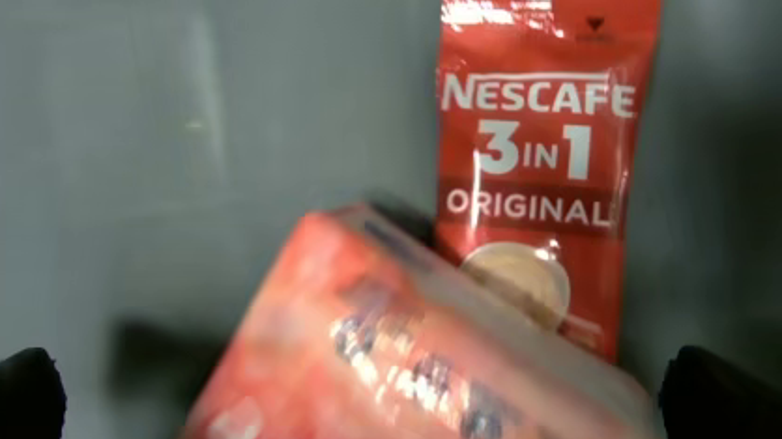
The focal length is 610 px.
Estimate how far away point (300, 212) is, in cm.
11.2
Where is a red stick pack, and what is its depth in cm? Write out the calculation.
Pixel: (549, 27)
Edge pixels: (439, 145), (631, 158)
Apparent span = √((631 − 439)² + (158 − 145)²) = 192 px
Physical span ≈ 3.2 cm
Depth = focal length × physical span / apparent span = 610 × 3.2 / 192 = 10.2 cm
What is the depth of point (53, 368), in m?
0.09
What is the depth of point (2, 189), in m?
0.12
